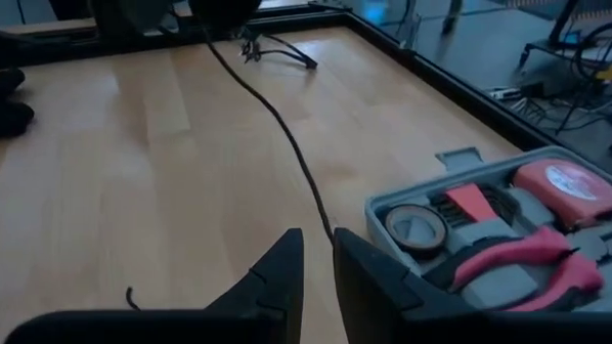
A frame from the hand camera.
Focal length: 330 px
To line the gripper up with the toolbox at [531, 204], it needs to move 6.8 inches to the right.
The toolbox at [531, 204] lies ahead of the gripper tips, along the gripper axis, by 5.2 inches.
